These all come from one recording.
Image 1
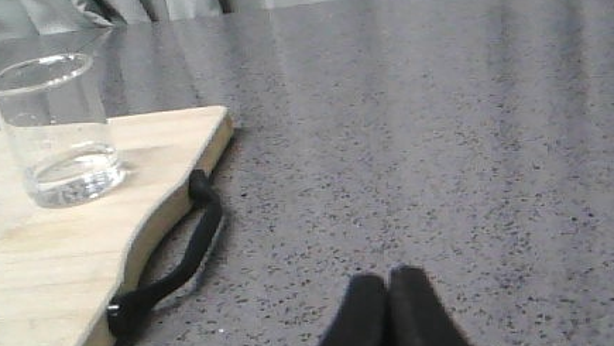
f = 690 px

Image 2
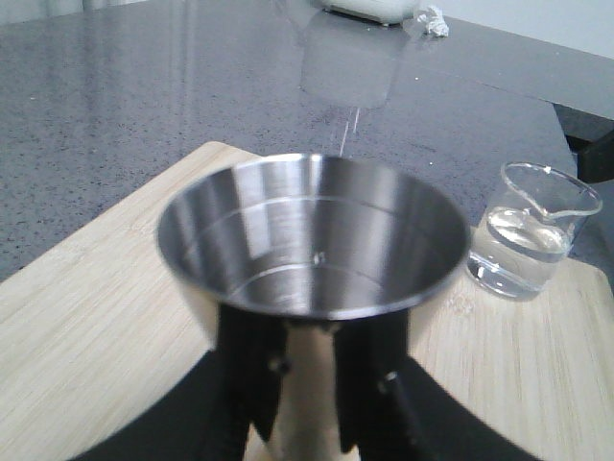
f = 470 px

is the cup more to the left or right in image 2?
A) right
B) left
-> A
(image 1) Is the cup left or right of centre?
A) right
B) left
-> B
